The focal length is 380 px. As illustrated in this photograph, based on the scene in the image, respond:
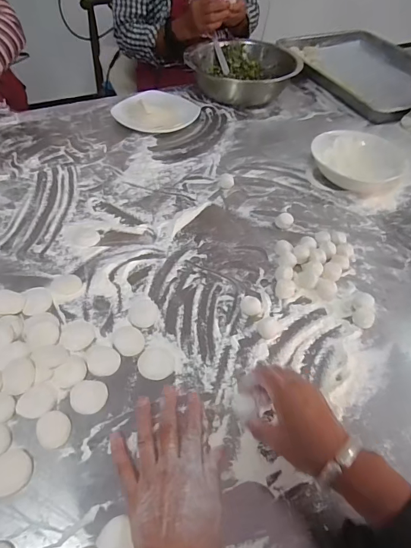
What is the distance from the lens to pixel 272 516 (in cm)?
37.5

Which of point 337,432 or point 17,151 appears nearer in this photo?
point 337,432

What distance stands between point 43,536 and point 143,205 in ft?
1.612

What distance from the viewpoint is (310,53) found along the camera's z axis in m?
1.249

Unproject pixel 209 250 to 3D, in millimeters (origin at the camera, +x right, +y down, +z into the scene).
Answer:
(6, -37, 612)

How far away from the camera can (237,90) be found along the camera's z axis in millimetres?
945

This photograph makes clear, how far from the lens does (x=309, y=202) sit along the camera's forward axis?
28.18 inches

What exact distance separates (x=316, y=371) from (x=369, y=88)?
0.973 meters

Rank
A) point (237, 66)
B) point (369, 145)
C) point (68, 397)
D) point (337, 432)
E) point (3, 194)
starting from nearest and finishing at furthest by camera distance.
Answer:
point (337, 432)
point (68, 397)
point (3, 194)
point (369, 145)
point (237, 66)

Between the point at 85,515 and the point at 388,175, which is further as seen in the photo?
the point at 388,175

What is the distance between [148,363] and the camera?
47.5 cm

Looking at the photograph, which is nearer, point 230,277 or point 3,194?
point 230,277

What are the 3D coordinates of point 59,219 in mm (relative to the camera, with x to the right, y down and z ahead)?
(-248, -93, 649)

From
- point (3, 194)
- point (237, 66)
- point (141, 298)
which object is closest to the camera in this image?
point (141, 298)

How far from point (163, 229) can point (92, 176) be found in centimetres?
21.0

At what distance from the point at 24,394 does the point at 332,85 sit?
1059 mm

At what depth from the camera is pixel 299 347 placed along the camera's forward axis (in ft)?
1.644

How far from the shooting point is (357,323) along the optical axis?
1.720 feet

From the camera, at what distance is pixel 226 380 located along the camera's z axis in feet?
1.526

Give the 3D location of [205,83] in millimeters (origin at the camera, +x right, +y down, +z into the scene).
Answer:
(-1, -478, 963)

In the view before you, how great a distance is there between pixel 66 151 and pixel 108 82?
28.03 inches

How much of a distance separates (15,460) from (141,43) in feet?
3.659

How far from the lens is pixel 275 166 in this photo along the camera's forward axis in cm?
79.3
